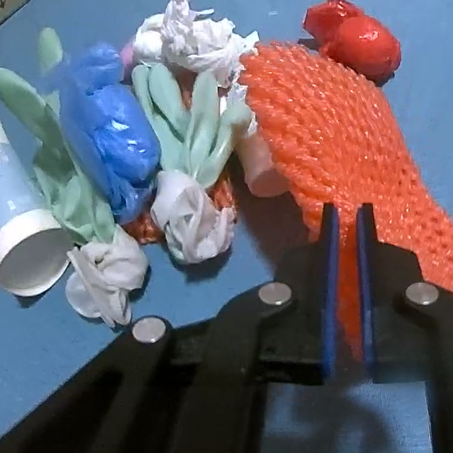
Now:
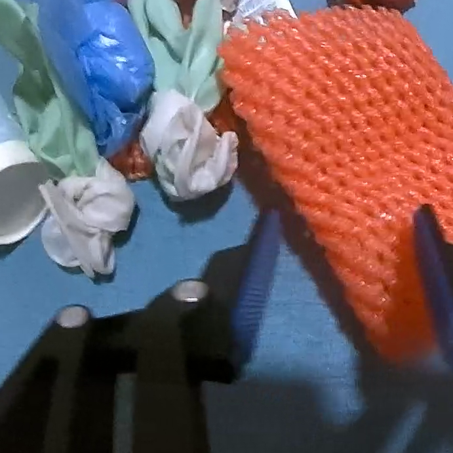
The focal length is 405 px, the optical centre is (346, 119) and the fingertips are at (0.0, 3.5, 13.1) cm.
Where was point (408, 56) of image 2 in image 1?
[378, 130]
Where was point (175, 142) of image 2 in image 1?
[182, 217]
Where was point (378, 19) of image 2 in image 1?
[355, 94]
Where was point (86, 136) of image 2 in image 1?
[104, 208]
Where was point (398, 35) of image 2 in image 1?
[371, 110]
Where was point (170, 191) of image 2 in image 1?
[178, 256]
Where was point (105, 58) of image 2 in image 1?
[117, 141]
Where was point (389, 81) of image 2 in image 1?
[361, 153]
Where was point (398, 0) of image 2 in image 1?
[376, 75]
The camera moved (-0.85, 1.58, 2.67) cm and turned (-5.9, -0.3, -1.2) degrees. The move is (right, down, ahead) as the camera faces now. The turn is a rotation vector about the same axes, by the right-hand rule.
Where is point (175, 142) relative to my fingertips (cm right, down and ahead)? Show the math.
Same point in image 1: (182, 217)
Lens distortion: too large to triangulate
Depth by eye ~ 13.9 cm
Right of the camera ~ -6.3 cm
Down from the camera ~ 0.9 cm
Offset = (right, down, depth) - fingertips = (-6.3, 0.9, 13.9) - (0.0, 3.5, 13.1) = (-6.3, -2.6, 0.8) cm
Between the fingers? no
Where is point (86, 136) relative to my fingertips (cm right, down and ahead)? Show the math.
Same point in image 1: (104, 208)
Lens distortion: too large to triangulate
Depth by eye ~ 14.0 cm
Right of the camera ~ -10.6 cm
Down from the camera ~ 0.7 cm
Offset = (right, down, depth) - fingertips = (-10.6, 0.7, 14.0) - (0.0, 3.5, 13.1) = (-10.6, -2.8, 0.9) cm
Between the fingers? no
